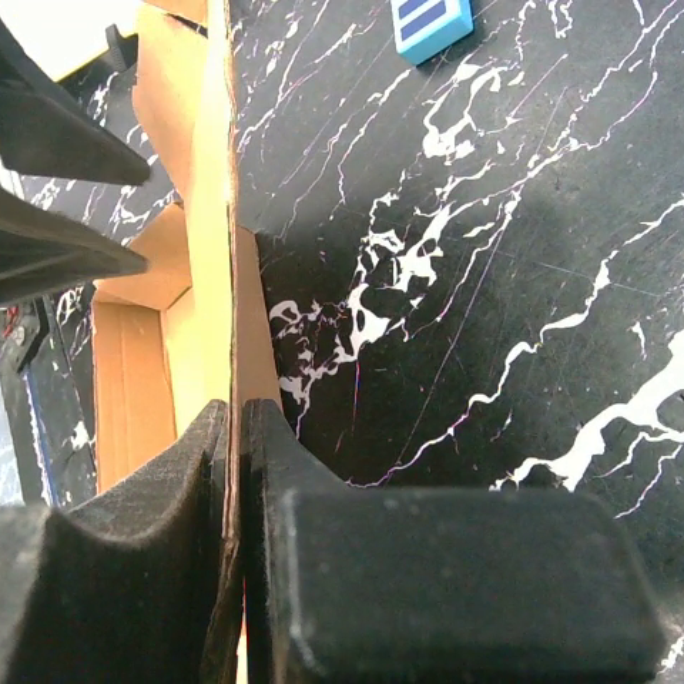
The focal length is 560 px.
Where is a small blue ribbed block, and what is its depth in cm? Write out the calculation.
Pixel: (429, 24)
Endpoints: (395, 32), (470, 32)
Apparent size = 470 - 395 = 75 px
Physical size ≈ 3.1 cm
Depth = focal length · physical size / apparent size = 560 · 3.1 / 75 = 23.1 cm
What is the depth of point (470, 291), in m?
0.22
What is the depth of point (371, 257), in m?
0.25
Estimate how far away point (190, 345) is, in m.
0.33
